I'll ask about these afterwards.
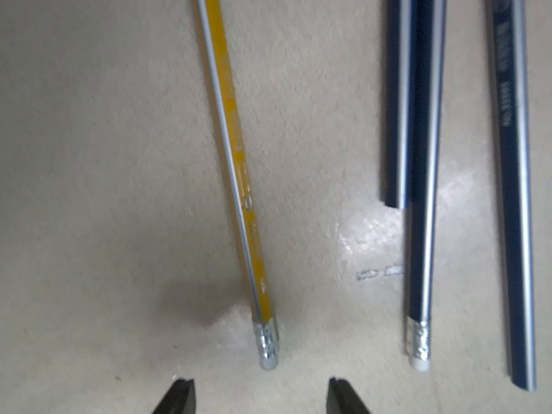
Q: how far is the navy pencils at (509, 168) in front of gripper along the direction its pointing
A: 2.6cm.
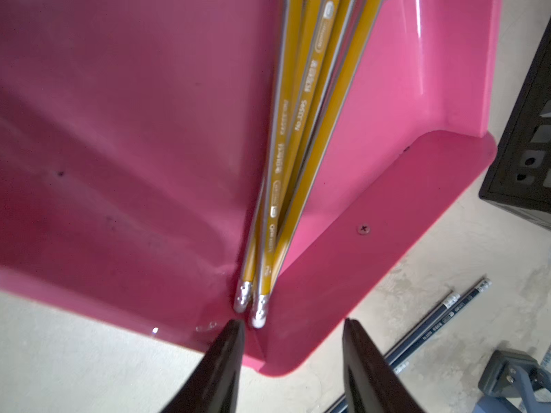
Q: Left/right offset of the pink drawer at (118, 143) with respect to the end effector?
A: Left by 7.2cm.
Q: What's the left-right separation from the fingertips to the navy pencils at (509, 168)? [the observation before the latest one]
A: Right by 7.2cm.
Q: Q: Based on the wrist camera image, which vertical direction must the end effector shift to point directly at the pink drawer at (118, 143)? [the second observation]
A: Up.
